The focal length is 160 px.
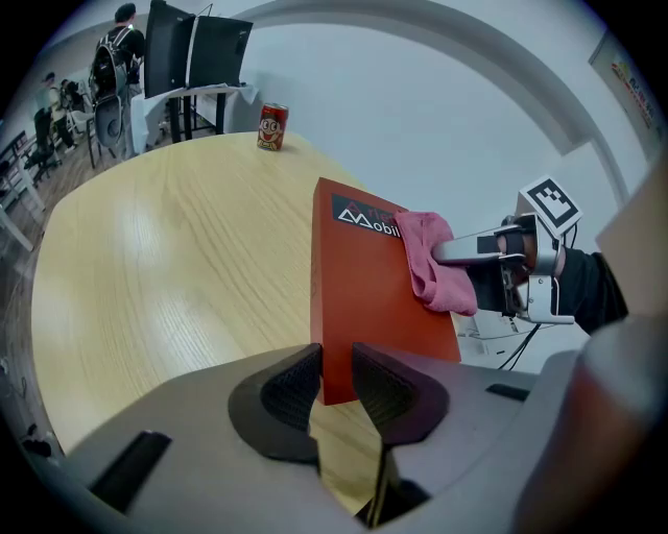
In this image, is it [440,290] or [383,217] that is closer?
[440,290]

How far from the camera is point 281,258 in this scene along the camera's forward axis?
0.156 metres

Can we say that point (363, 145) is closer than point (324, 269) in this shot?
No

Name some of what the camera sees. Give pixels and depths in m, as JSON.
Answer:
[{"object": "cloth", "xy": [438, 276], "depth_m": 0.161}]

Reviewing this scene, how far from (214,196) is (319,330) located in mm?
202

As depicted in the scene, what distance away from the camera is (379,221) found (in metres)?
0.203

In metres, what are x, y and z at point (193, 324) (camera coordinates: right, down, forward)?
(-0.111, 0.047, 0.095)

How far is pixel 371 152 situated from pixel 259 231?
86.9 cm

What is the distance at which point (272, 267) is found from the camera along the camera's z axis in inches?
5.81

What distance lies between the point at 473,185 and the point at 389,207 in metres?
0.667

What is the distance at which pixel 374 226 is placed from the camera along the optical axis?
0.192 m

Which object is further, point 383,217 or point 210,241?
point 383,217

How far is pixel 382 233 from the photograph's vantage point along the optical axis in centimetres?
19.2

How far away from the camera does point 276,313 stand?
0.417 ft

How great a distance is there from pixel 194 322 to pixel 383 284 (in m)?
0.169

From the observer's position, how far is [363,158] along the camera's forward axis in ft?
2.577

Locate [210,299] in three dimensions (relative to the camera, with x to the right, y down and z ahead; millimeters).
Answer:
(-104, 29, 110)

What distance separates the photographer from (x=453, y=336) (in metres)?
0.147
